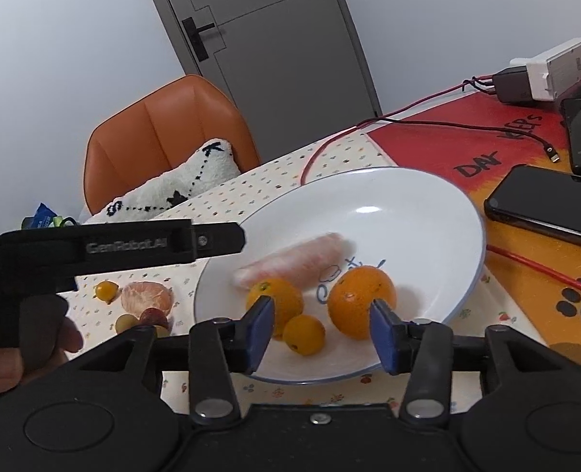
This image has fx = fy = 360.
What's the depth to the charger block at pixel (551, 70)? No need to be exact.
12 in.
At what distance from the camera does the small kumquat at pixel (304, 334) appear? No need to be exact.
8 in.
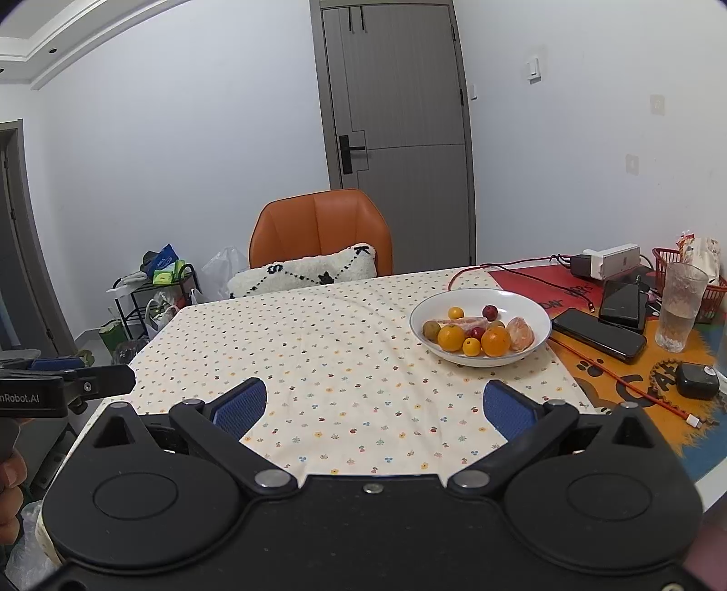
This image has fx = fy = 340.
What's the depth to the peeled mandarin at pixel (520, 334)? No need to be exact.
17 in.
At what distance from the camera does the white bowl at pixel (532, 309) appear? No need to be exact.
19 in.
